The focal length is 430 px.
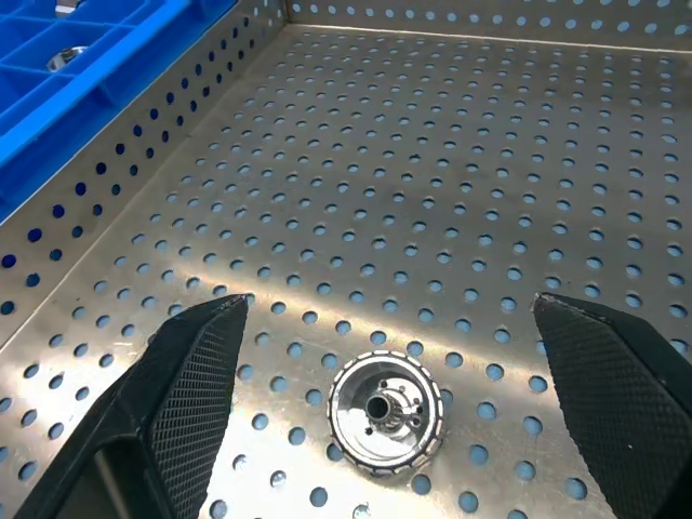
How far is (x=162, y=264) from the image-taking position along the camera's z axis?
24.8 cm

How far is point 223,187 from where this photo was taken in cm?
27.9

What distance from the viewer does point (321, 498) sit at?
16.9cm

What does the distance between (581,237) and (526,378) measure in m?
0.084

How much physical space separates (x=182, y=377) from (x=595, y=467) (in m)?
0.073

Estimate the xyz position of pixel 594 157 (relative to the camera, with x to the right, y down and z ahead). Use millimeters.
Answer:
(149, -59, 249)

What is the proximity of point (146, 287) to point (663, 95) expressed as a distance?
1.116ft

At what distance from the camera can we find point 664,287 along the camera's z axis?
7.77 inches

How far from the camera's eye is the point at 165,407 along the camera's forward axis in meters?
0.063

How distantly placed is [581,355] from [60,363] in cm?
24.2

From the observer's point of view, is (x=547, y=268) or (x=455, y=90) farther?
(x=455, y=90)

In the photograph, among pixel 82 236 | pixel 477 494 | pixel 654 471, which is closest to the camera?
pixel 654 471

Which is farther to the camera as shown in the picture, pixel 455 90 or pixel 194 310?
pixel 455 90

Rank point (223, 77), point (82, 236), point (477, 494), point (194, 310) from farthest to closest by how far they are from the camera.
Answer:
1. point (223, 77)
2. point (82, 236)
3. point (477, 494)
4. point (194, 310)

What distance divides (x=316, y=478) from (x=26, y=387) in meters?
0.159

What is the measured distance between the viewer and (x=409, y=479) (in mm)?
169

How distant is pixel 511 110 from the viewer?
0.929 ft

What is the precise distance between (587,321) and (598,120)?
0.238 meters

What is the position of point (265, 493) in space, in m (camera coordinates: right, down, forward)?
(-0.030, 0.097, 0.174)

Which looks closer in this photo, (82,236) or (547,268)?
(547,268)

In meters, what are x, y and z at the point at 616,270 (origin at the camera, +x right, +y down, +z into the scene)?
(0.134, 0.006, 0.205)

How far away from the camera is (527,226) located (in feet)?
0.744

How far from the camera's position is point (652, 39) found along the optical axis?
0.296 m
